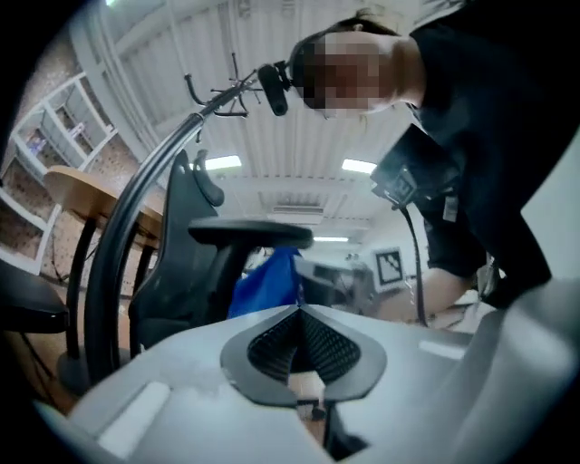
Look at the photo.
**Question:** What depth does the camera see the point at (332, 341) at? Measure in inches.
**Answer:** 2.7 in.

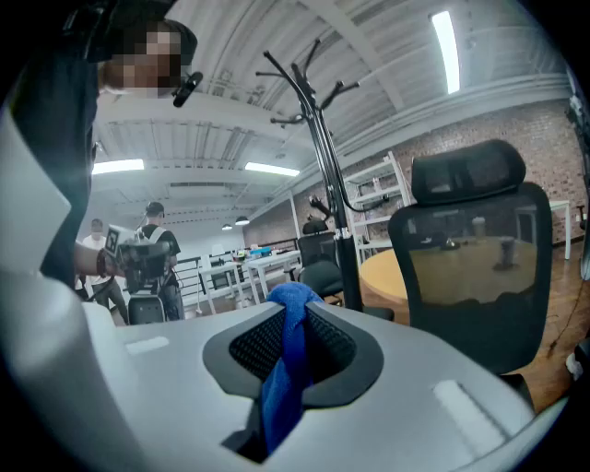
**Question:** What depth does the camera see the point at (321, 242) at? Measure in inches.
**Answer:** 69.2 in.

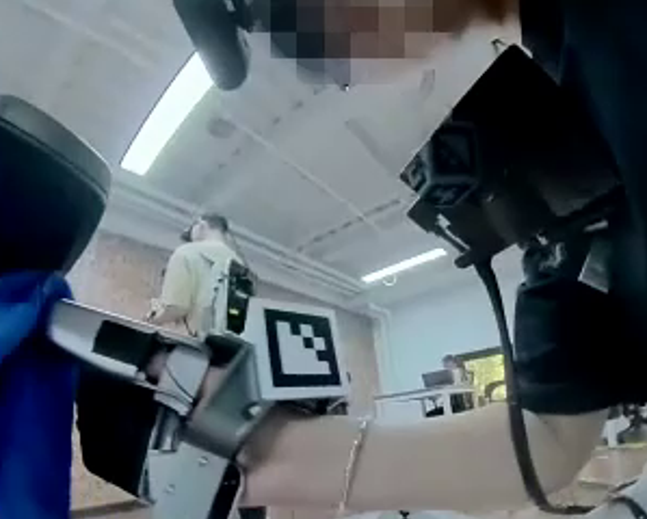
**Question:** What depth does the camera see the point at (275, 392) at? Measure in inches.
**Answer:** 7.0 in.

